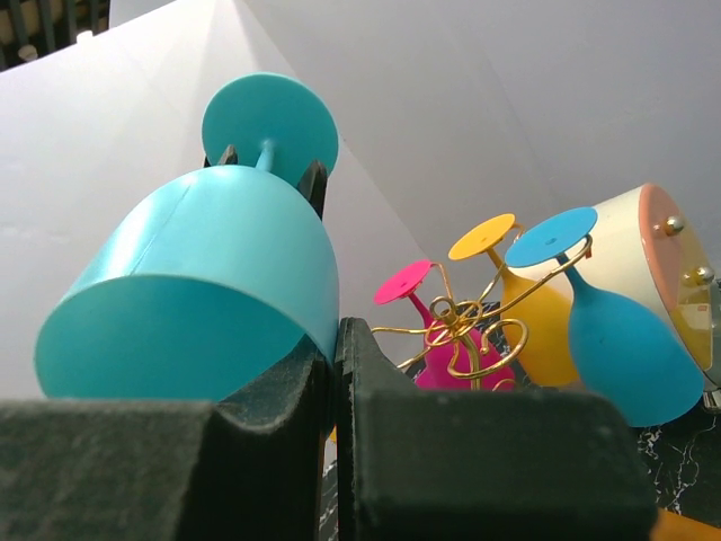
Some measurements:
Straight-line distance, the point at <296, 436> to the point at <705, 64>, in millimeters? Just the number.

721

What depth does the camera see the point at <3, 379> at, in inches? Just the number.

27.8

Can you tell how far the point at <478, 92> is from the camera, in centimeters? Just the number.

78.0

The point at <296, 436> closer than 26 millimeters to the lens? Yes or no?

no

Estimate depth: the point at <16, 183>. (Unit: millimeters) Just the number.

741

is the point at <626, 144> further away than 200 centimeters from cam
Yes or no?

no

